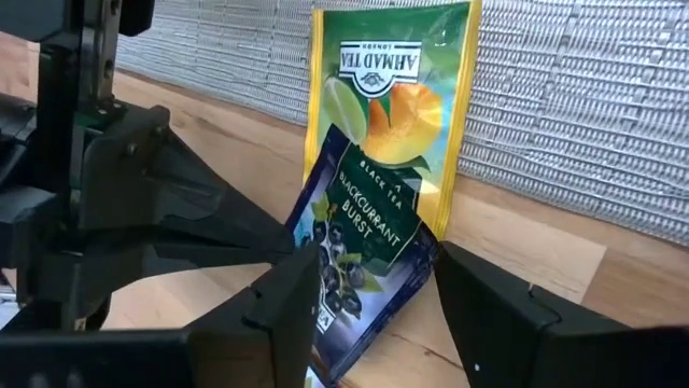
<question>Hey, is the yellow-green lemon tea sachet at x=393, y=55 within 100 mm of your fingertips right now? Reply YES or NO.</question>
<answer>YES</answer>
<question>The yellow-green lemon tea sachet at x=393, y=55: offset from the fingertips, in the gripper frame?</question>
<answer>right: 4 mm / up: 58 mm / forward: 31 mm</answer>
